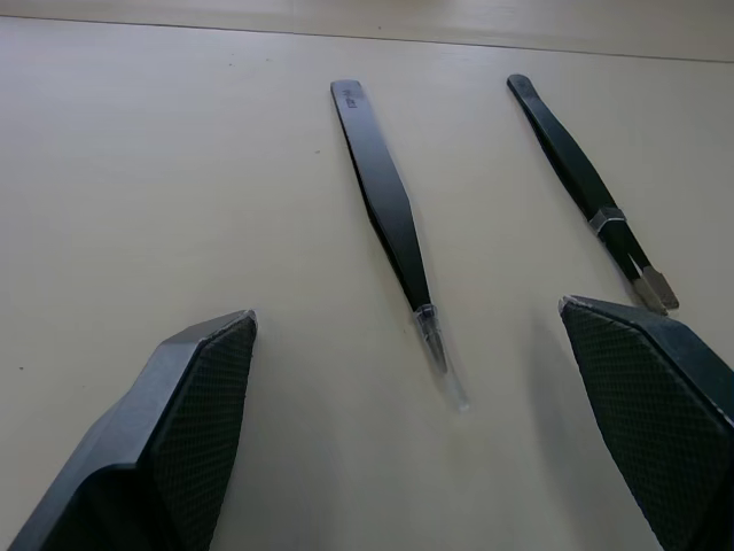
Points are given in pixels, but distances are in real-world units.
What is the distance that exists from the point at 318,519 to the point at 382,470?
1.5 cm

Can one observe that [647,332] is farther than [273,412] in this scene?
No

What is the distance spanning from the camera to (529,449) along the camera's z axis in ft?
0.310

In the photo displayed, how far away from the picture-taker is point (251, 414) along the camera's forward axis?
9.3 cm

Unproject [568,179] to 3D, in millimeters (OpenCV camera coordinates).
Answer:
(65, -31, 147)

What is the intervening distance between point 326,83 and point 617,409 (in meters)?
0.140

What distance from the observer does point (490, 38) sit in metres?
0.209

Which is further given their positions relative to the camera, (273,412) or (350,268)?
(350,268)

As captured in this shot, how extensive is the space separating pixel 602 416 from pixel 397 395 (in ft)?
0.134

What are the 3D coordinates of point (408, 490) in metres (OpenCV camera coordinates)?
(0.008, 0.042, 0.088)

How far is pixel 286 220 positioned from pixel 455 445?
0.236ft

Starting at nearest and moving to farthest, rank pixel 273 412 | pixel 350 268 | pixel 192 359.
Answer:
pixel 192 359
pixel 273 412
pixel 350 268

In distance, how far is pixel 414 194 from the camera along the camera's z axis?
0.136m

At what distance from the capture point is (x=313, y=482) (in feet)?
0.285

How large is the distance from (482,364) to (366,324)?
1.14 inches

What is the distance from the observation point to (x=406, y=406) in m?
0.098

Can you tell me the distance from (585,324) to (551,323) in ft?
0.079

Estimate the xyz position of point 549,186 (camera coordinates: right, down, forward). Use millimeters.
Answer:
(60, -29, 149)

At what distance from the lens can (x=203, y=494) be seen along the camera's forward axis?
0.069m

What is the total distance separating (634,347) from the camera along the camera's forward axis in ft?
0.241

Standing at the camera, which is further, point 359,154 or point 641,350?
point 359,154

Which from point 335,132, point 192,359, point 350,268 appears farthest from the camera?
point 335,132

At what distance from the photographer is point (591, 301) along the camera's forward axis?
0.311ft
